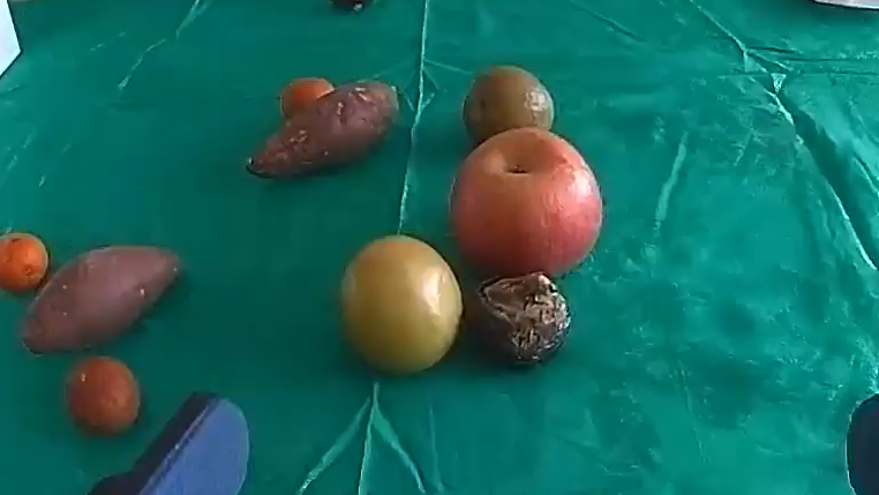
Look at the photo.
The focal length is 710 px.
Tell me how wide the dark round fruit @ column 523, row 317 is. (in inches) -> Somewhere near 1.5 in.
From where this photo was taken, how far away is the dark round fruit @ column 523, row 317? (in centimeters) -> I'd estimate 27.4 cm.
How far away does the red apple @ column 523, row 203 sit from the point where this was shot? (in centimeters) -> It's about 29.1 cm away.
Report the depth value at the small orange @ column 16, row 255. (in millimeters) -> About 288 mm from the camera.
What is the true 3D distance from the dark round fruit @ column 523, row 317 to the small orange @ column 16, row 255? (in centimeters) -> Roughly 26.0 cm.
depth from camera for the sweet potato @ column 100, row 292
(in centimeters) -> 26.2 cm from the camera.
